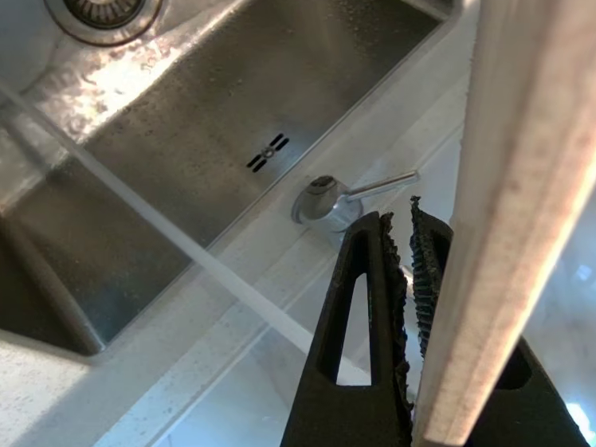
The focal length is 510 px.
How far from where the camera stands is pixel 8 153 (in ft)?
1.737

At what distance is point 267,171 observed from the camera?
0.526m

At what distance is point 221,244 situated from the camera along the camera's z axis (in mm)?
507

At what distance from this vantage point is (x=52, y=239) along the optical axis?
21.06 inches

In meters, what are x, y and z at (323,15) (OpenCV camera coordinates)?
(0.030, -0.235, 0.588)

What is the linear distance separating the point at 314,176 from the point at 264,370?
0.206 m

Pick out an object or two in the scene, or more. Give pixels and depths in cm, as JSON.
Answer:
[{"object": "sink", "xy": [288, 64], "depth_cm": 57.0}]

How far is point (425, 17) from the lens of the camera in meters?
0.561

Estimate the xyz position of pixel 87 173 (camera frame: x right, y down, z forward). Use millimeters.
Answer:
(-218, -52, 561)

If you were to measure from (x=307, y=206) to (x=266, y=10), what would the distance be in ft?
0.779

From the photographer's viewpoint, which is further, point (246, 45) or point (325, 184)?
point (246, 45)

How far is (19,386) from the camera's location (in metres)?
0.402

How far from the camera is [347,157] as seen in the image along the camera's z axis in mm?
552

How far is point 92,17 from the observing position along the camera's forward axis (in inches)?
20.27

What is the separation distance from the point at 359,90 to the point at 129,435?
42.6cm

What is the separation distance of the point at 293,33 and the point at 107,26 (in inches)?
7.47

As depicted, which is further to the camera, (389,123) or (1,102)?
(389,123)
